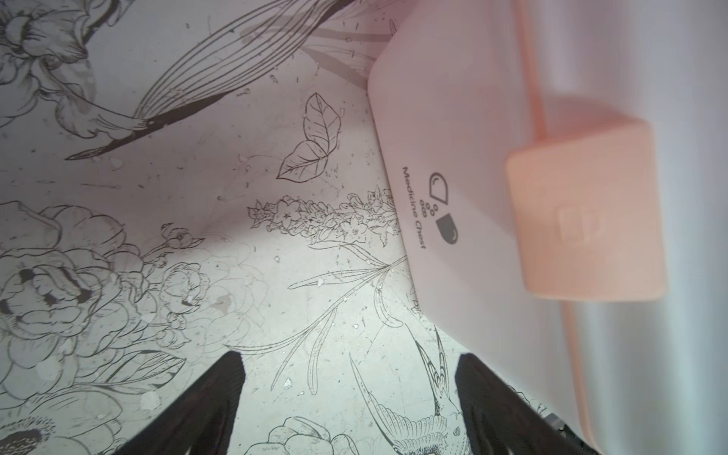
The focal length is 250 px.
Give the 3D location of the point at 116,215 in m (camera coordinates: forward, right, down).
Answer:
(0.155, -0.144, -0.004)

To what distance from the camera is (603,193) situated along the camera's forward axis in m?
0.069

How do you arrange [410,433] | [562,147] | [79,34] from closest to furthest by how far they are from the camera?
1. [562,147]
2. [79,34]
3. [410,433]

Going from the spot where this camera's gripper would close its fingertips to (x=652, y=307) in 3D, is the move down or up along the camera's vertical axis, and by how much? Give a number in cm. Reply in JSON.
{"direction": "up", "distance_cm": 2.7}

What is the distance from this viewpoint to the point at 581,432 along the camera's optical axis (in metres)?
0.097

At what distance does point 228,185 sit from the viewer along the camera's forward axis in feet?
0.571

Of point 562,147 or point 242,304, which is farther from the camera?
point 242,304

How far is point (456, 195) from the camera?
13.3 centimetres

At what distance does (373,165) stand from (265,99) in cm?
9.1

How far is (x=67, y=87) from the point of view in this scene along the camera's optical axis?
14.5 centimetres

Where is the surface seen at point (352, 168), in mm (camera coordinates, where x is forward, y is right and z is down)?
(201, 0, -40)

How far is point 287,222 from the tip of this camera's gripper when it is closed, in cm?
11.5

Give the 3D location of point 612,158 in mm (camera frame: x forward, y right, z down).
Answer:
(67, 68, -16)

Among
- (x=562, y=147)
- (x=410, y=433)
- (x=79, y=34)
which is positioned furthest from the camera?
(x=410, y=433)

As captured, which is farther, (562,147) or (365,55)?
(365,55)

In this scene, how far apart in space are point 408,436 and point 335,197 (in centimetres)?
21.2

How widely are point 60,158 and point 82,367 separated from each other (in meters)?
0.117

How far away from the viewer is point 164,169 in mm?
162

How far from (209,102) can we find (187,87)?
0.58 inches

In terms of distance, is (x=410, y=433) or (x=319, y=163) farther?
(x=410, y=433)

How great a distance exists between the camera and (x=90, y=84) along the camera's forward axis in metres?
0.148

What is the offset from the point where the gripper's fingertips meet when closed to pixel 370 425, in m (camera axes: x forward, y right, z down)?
(0.123, 0.016, 0.112)

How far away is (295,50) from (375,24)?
2.73 inches

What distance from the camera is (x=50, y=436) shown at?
0.151 meters

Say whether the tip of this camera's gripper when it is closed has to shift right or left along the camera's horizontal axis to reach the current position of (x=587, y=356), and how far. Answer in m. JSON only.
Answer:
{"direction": "right", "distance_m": 0.081}

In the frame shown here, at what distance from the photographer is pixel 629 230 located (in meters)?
0.068

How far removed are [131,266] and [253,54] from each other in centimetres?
15.2
